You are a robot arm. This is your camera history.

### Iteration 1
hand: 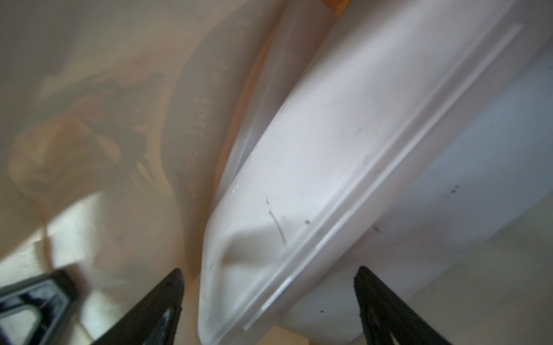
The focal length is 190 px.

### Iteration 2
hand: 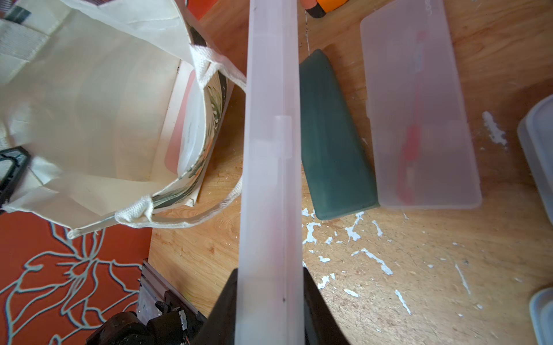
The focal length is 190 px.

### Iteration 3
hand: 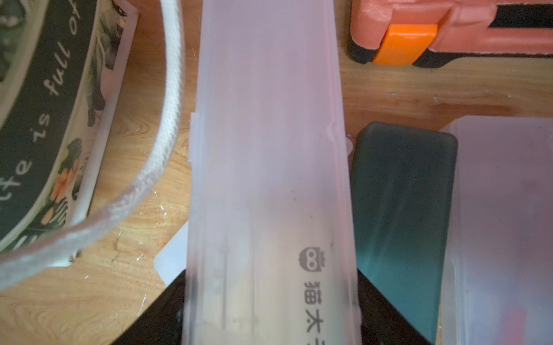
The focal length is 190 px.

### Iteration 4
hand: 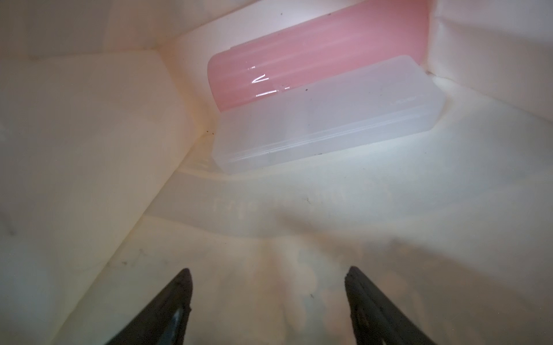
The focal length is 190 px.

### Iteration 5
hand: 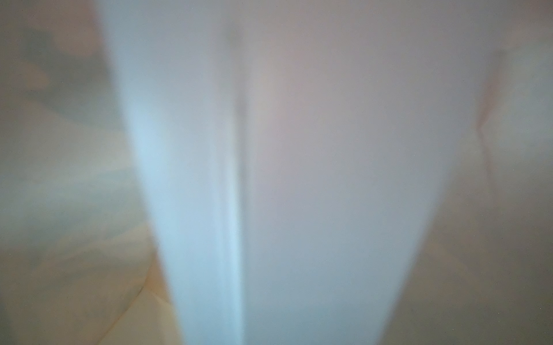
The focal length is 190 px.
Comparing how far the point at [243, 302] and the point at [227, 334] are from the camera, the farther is the point at [243, 302].
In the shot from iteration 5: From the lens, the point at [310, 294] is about 76 mm away.
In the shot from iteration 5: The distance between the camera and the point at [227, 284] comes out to 88 mm.
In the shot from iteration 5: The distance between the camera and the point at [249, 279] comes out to 86 mm.
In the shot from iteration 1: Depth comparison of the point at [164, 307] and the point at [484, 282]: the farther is the point at [484, 282].
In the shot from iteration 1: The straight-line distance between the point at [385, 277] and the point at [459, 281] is 56 mm.
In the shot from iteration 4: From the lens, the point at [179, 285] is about 82 mm away.
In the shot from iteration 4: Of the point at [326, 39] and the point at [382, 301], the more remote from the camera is the point at [326, 39].
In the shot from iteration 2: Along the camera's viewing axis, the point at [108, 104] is 331 mm out.
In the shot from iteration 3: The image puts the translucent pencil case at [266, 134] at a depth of 91 mm.
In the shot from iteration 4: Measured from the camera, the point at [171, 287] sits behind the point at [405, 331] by 20 mm.
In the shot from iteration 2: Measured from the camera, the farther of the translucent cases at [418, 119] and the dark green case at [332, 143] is the dark green case.
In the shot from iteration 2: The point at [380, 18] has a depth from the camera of 202 mm.
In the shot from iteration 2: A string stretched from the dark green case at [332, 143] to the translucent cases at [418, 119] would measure 80 mm.
